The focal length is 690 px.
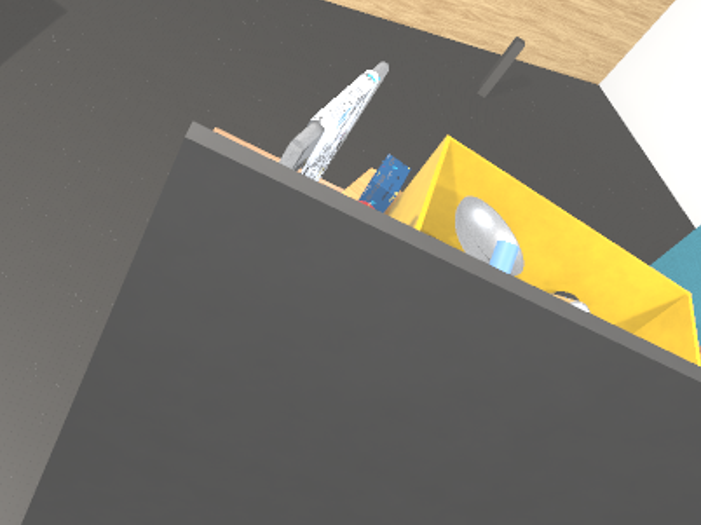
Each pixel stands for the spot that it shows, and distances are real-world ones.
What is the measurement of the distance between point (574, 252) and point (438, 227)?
282 mm

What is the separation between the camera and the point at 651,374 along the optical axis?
0.61 m

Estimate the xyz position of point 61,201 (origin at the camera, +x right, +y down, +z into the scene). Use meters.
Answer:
(-0.883, -0.188, 2.152)

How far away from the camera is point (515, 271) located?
1307 millimetres

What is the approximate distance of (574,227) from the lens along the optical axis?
53.63 inches

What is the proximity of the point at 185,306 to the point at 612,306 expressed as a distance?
1.09m

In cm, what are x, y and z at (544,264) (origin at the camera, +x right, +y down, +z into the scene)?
(40.8, 0.3, 143.9)

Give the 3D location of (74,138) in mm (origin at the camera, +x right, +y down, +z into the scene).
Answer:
(-916, -412, 2326)

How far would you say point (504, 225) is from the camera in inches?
53.83

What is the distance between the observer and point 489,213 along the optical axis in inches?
53.74

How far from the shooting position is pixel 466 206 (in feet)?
4.37

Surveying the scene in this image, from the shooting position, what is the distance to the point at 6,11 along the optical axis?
99.98 inches

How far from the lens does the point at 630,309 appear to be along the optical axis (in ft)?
4.76

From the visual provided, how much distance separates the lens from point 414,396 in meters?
0.68

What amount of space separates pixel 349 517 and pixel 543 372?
38.4 cm
